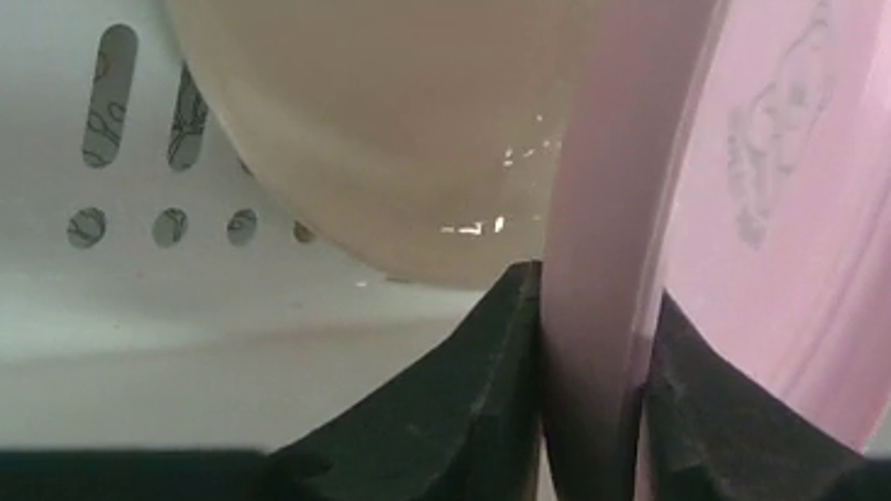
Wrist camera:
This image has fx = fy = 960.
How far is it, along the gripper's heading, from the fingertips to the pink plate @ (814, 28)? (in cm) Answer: 5.6 cm
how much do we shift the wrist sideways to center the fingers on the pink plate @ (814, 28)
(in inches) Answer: right: 1.7 in
